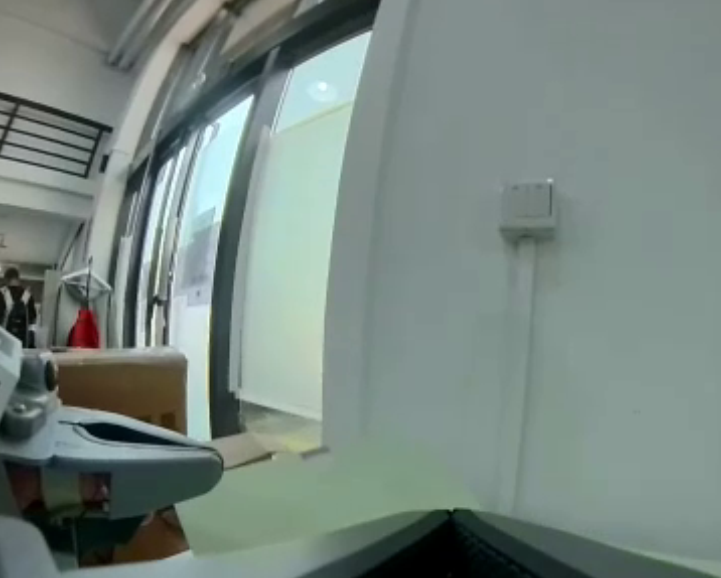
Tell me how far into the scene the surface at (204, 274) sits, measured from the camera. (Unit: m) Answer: 1.623 metres
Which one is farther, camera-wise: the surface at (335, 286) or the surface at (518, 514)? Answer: The surface at (335, 286)
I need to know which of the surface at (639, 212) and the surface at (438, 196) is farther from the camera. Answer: The surface at (438, 196)
